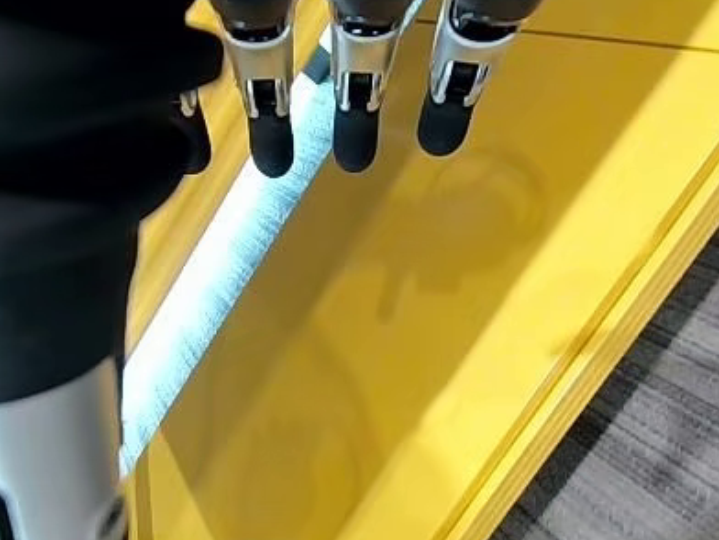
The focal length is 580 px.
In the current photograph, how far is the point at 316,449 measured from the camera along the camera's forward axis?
0.432 metres

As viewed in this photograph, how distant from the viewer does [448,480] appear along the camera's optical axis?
344 mm

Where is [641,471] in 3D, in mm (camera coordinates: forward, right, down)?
(416, 192, 138)

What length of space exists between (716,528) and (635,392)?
0.311 feet

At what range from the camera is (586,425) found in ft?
1.479

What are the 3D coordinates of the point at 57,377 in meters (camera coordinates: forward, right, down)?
(0.065, -0.035, 0.012)

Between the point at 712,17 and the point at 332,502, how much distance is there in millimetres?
376

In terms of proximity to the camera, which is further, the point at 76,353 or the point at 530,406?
the point at 530,406

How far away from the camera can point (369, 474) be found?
1.269ft

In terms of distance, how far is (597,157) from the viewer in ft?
1.174

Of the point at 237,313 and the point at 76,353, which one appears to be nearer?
the point at 76,353

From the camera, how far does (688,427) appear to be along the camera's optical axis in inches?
16.06

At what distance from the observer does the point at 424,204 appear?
17.61 inches

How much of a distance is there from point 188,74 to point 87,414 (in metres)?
0.044

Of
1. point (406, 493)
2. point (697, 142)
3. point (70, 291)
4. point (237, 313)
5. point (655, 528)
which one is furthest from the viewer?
point (237, 313)

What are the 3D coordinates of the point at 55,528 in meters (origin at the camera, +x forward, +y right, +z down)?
(0.081, -0.044, 0.037)

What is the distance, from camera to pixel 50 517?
7.9 cm

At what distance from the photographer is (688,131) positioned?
0.324 metres

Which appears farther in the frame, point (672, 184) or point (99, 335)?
point (672, 184)

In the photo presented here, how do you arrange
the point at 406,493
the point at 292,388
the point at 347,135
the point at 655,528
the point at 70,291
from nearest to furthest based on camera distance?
the point at 70,291
the point at 347,135
the point at 406,493
the point at 655,528
the point at 292,388

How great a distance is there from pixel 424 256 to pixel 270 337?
0.602 ft

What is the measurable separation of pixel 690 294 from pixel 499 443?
208 millimetres

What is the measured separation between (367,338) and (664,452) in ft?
0.701
